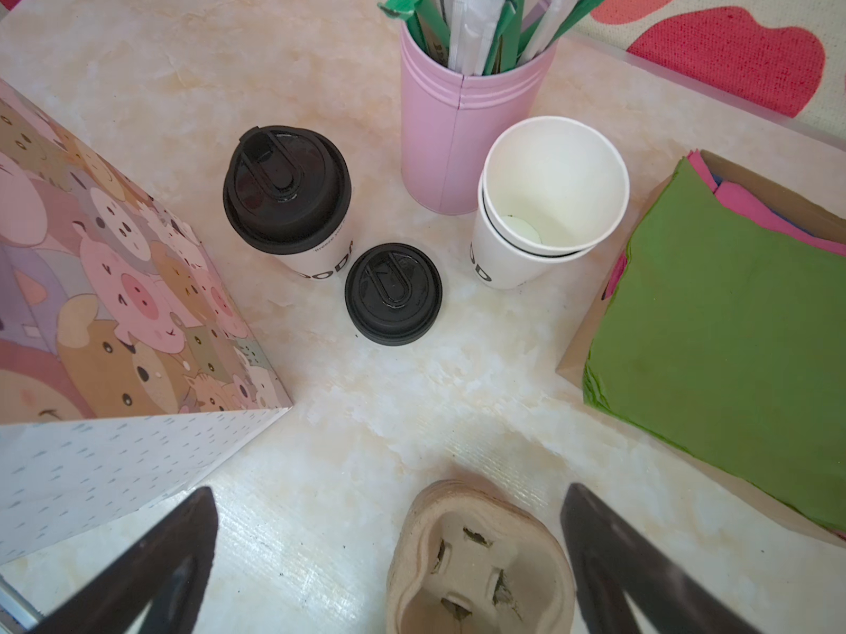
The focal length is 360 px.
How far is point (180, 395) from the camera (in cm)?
16.8
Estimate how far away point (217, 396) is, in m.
0.202
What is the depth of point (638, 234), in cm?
27.9
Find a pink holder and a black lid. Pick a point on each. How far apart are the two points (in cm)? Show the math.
Pink holder: at (458, 111), depth: about 22.8 cm
Black lid: at (395, 285), depth: about 31.6 cm
Offset across the image: about 10.8 cm
Depth offset = 31.6 - 22.8 = 8.8 cm
Total distance = sqrt(offset across the image^2 + depth offset^2) = sqrt(10.8^2 + 8.8^2) = 13.9 cm
